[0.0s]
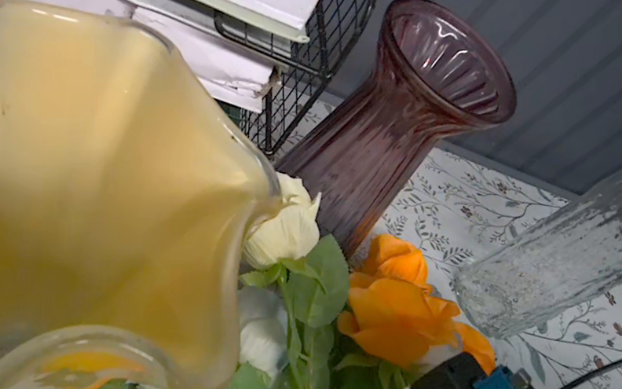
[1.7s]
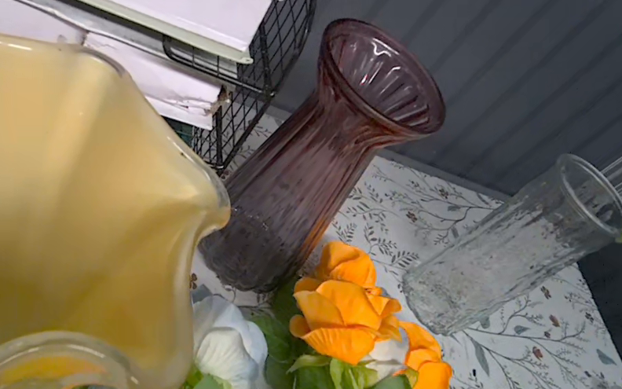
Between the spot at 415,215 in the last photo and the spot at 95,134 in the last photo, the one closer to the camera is the spot at 95,134 in the last photo.
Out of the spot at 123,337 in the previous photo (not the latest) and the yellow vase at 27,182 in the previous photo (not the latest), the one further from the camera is the yellow vase at 27,182 in the previous photo (not the latest).
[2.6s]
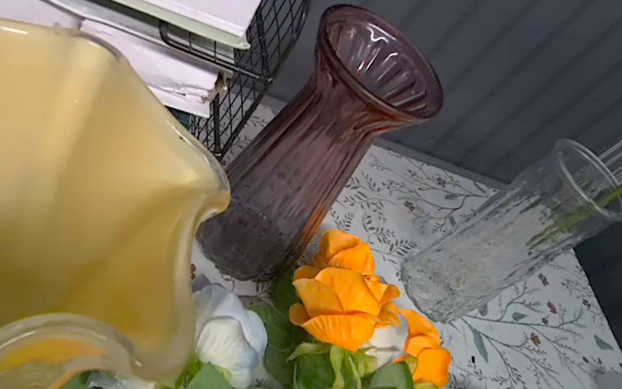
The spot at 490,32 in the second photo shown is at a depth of 655 millimetres.
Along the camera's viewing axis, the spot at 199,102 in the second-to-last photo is 327 millimetres out.
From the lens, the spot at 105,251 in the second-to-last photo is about 224 millimetres away.
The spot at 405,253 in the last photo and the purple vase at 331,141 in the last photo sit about 279 millimetres from each other.
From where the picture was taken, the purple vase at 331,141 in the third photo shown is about 380 millimetres away.
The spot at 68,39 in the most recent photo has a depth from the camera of 197 millimetres.
